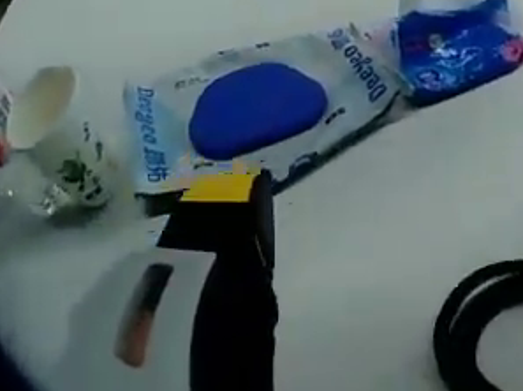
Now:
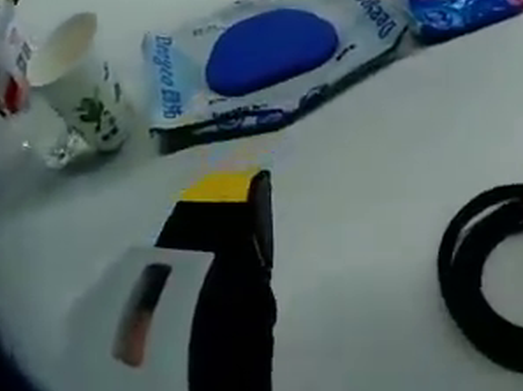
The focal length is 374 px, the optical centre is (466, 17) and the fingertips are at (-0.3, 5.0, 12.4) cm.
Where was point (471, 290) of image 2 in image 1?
[466, 360]
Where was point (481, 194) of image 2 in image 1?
[480, 269]
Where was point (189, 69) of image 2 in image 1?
[172, 125]
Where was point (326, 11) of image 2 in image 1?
[314, 68]
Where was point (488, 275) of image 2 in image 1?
[483, 346]
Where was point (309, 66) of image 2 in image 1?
[297, 128]
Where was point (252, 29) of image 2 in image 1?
[237, 84]
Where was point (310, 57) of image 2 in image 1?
[299, 118]
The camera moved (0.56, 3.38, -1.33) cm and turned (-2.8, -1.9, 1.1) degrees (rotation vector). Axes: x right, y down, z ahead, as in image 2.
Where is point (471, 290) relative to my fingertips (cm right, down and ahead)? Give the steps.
Same point in image 1: (466, 360)
Lens distortion: too large to triangulate
Estimated depth: about 15.1 cm
Right of the camera: about 0.2 cm
Down from the camera: about 13.7 cm
From the fingertips = (right, down, depth) - fingertips = (0.2, 13.7, 15.1) - (-0.3, 5.0, 12.4) = (0.5, 8.7, 2.7) cm
Between the fingers? no
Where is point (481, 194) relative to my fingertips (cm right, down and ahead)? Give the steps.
Same point in image 1: (480, 269)
Lens distortion: too large to triangulate
Estimated depth: about 19.6 cm
Right of the camera: about 0.9 cm
Down from the camera: about 10.1 cm
From the fingertips = (right, down, depth) - fingertips = (0.9, 10.1, 19.6) - (-0.3, 5.0, 12.4) = (1.2, 5.1, 7.2) cm
Between the fingers? no
